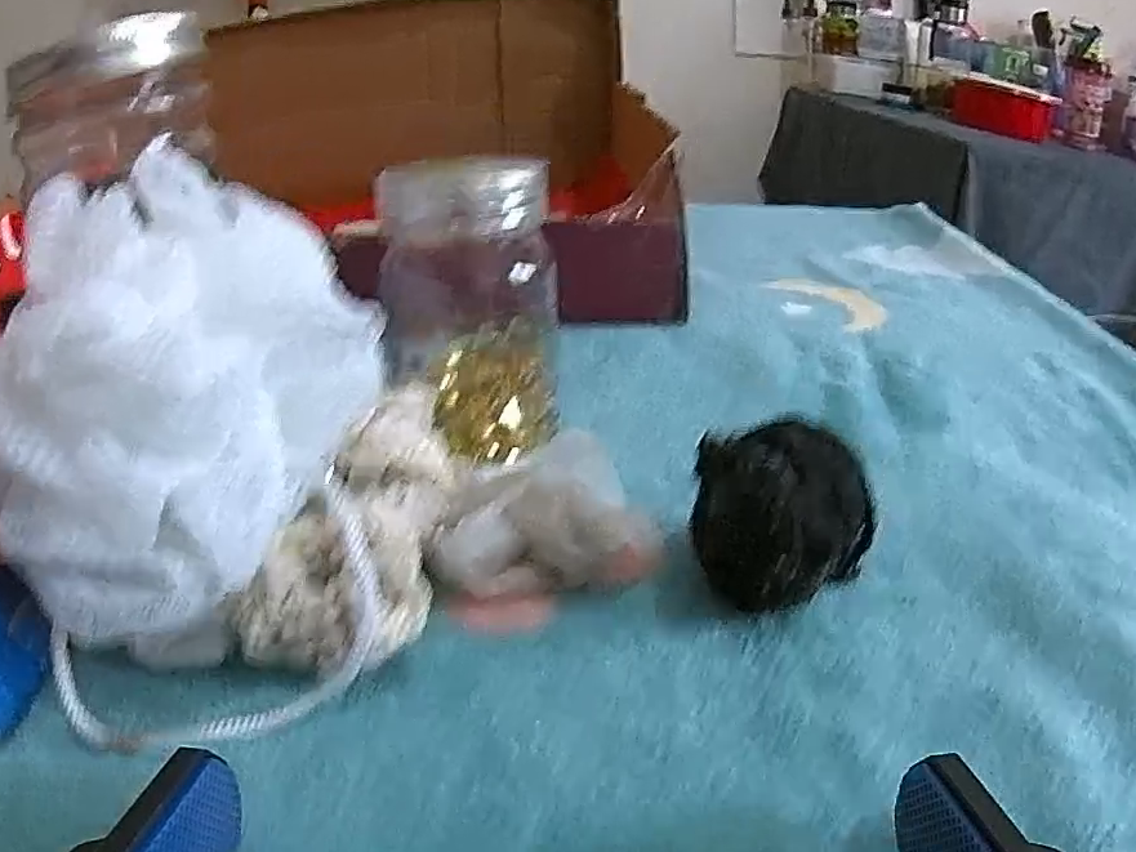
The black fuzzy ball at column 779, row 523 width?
~3.7 cm
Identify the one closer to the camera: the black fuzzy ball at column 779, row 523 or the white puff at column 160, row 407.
the white puff
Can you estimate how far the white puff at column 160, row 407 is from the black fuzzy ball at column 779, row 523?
~10.7 cm
